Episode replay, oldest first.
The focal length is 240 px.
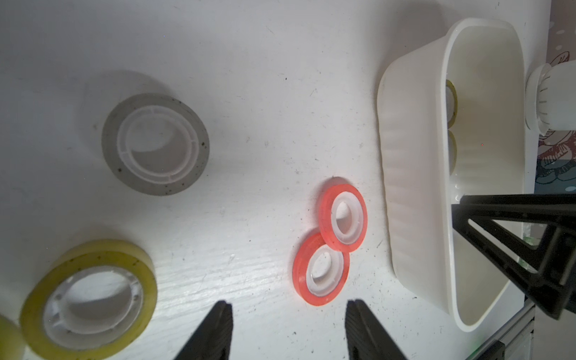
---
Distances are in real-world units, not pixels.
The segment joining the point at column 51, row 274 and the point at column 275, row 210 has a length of 116 mm.
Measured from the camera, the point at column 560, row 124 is 408 mm away.
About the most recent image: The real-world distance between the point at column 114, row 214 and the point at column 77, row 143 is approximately 36 mm.
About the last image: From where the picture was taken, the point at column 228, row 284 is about 160 mm away.
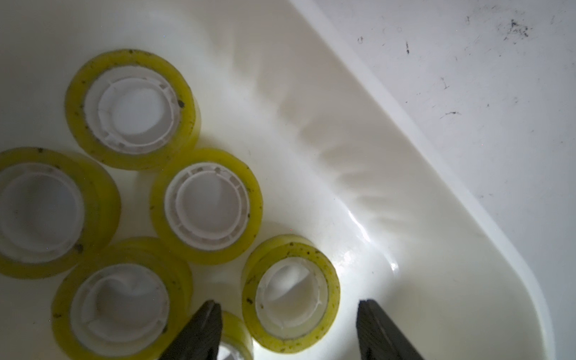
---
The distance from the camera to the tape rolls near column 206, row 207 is 115 mm.
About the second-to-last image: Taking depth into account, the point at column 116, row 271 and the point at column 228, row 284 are 65 mm apart.
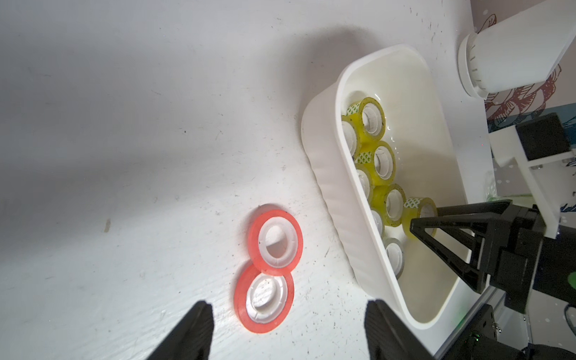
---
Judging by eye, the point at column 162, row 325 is 168 mm from the camera.
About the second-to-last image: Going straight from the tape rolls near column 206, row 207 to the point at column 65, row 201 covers 59 mm.
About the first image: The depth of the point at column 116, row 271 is 117 mm.
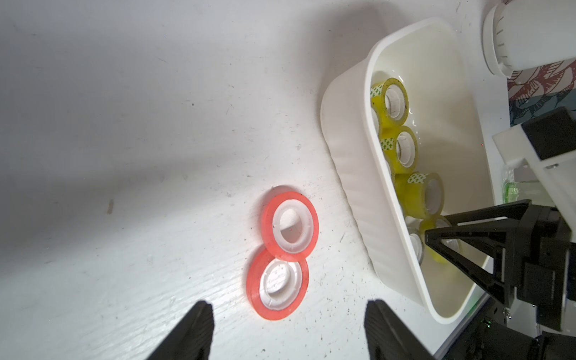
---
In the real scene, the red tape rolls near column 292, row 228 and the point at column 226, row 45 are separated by 141 mm, point to point.
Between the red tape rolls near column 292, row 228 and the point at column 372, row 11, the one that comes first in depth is the red tape rolls near column 292, row 228.
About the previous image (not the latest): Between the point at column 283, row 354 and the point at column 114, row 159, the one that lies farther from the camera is the point at column 283, row 354.
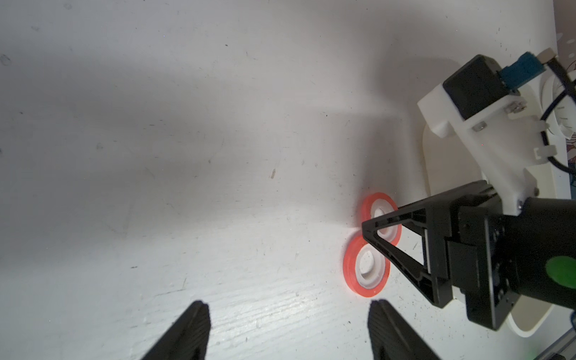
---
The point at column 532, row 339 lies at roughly 382 mm from the camera.
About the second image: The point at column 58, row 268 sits 99 mm from the camera.
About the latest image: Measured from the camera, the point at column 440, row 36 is 312 mm away.
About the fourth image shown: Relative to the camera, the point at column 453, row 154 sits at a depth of 267 mm.
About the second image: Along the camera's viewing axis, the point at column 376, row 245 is 139 mm out.
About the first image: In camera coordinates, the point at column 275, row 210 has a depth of 174 mm.
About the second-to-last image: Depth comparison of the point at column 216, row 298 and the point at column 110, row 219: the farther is the point at column 216, row 298.
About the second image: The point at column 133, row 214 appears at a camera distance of 111 mm.
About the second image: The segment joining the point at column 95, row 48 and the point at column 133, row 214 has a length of 77 mm.
